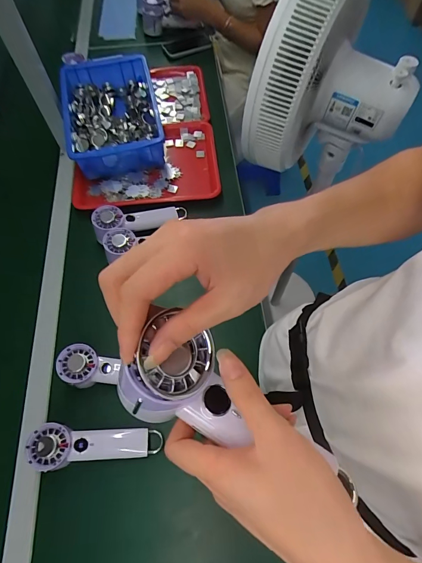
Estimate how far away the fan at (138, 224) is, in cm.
71.7
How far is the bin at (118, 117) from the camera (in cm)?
79.6
